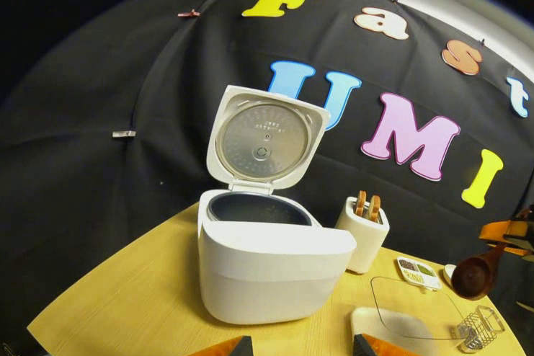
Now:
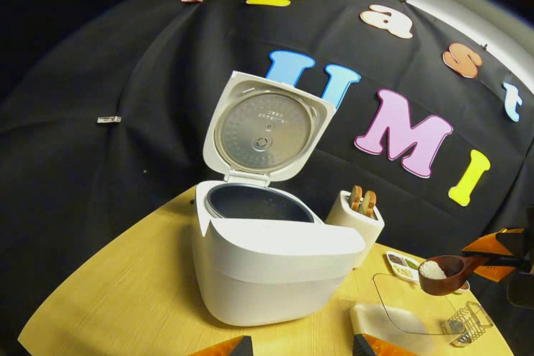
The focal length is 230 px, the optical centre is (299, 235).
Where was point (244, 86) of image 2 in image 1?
[239, 99]
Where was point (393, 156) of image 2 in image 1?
[401, 159]
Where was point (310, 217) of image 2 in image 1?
[309, 222]
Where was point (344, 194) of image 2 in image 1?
[350, 200]
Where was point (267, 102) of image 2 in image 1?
[262, 113]
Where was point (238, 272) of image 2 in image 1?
[231, 271]
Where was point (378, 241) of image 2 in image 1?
[386, 245]
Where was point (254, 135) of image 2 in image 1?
[254, 145]
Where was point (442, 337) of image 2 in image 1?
[449, 342]
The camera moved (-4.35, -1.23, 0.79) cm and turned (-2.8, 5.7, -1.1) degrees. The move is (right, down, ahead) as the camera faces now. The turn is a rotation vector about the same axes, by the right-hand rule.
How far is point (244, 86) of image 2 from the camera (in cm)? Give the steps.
Same point in image 1: (239, 99)
Lens distortion: too large to triangulate
Depth: about 32.0 cm
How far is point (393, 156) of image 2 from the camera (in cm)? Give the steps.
Same point in image 1: (401, 159)
Lens distortion: too large to triangulate
Depth: about 74.2 cm
